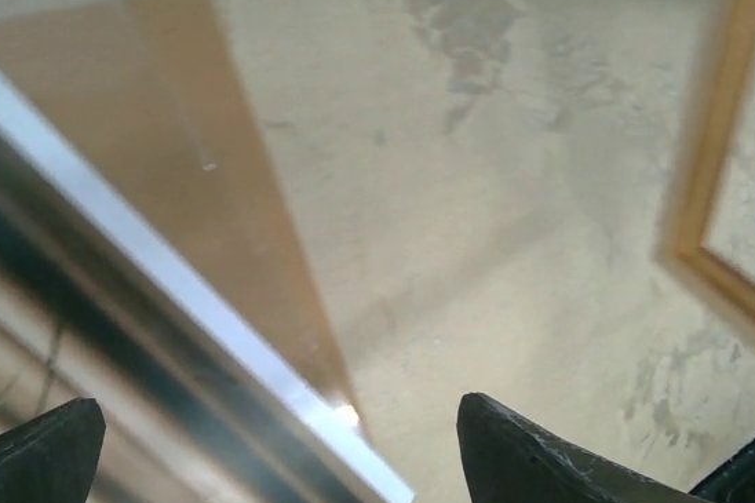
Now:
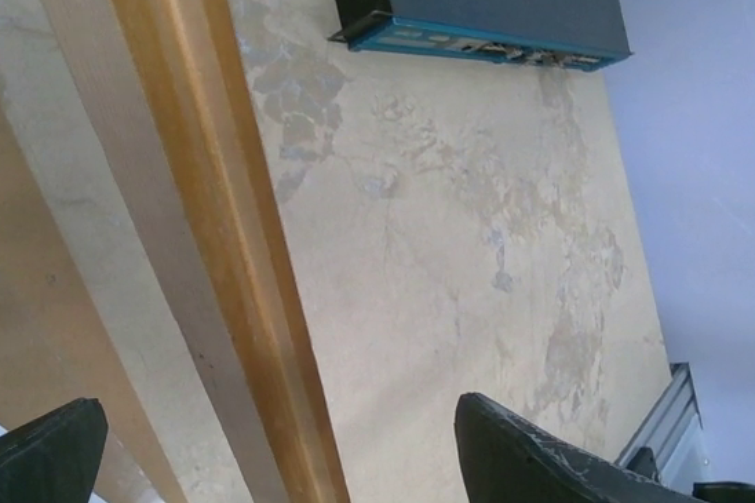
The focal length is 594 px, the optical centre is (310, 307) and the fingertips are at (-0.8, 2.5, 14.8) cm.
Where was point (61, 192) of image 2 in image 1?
[268, 116]
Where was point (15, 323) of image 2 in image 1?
[232, 217]
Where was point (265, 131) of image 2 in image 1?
[436, 66]
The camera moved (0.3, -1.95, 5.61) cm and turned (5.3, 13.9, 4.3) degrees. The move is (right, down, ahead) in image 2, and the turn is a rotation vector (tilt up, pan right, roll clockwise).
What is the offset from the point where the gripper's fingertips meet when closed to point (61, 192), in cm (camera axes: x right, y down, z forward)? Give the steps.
Match in image 1: (268, 116)
Lens distortion: small
With the camera's turn undone = (268, 116) rotated by (-5.3, -13.9, -4.3) degrees = (108, 176)
Shift in x = 108 - 61 = 47 px
Pixels from centre = 108 - 310 = -202 px
Depth = (focal length * move right - pixels from centre * move ahead) / shift = (594 * 0.3 - (-202) * 5.61) / 47 = (178.2 - (-1133.22)) / 47 = 1311.42 / 47 = 27.9 cm
Right of the camera = (x - centre x) * depth / focal length = (61 - 310) * 27.9 / 594 = -11.7 cm
Down from the camera = (y - centre y) * depth / focal length = (192 - 307) * 27.9 / 594 = -5.4 cm
Offset = (right, down, depth) - fingertips = (-11.7, -5.4, 27.9) - (-0.8, 2.5, 14.8) = (-10.9, -7.9, 13.1) cm
If I closed now, would that point be between the fingertips? no
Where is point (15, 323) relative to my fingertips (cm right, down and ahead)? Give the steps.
Match in image 1: (232, 217)
Lens distortion: small
With the camera's turn undone = (232, 217) rotated by (-5.3, -13.9, -4.3) degrees = (74, 281)
Shift in x = 74 - 15 = 59 px
Pixels from centre = 74 - 310 = -236 px
Depth = (focal length * move right - pixels from centre * move ahead) / shift = (594 * 0.3 - (-236) * 5.61) / 59 = (178.2 - (-1323.96)) / 59 = 1502.16 / 59 = 25.5 cm
Right of the camera = (x - centre x) * depth / focal length = (15 - 310) * 25.5 / 594 = -12.7 cm
Down from the camera = (y - centre y) * depth / focal length = (323 - 307) * 25.5 / 594 = 0.7 cm
Offset = (right, down, depth) - fingertips = (-12.7, 0.7, 25.5) - (-0.8, 2.5, 14.8) = (-11.9, -1.8, 10.7) cm
If I closed now, would that point be between the fingertips? no
